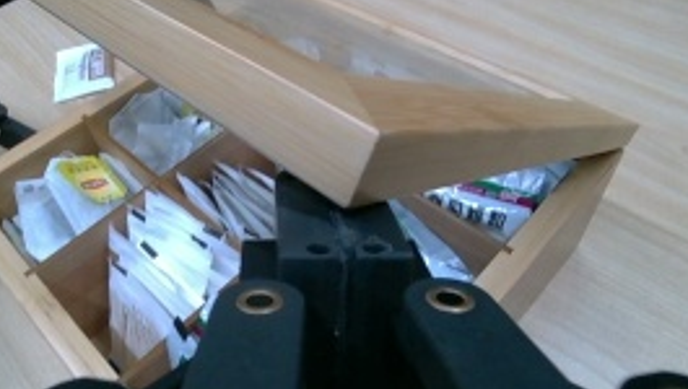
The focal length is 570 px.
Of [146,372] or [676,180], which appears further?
[676,180]

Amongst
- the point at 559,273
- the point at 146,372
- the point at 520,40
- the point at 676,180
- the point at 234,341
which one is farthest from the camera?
the point at 520,40

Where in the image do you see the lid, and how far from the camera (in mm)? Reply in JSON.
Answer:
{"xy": [245, 76], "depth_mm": 91}

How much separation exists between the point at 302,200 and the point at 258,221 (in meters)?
0.15

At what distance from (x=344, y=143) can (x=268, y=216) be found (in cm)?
16.9

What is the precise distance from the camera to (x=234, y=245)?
0.757 ft

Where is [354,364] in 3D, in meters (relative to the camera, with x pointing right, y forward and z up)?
(0.001, 0.082, -0.024)

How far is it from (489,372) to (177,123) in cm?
25.6

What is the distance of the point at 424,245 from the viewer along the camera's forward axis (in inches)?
9.83

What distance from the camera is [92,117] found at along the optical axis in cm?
28.6

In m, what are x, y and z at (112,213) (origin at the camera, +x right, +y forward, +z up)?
(-0.103, 0.243, -0.009)

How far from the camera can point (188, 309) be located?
0.22m

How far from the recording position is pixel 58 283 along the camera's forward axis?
0.775 feet

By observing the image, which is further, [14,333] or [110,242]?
[14,333]

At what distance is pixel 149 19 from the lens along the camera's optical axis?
0.357 feet

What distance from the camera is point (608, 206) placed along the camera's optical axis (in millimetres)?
338

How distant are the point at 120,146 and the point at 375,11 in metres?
0.27

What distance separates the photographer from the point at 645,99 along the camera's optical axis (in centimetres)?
39.4
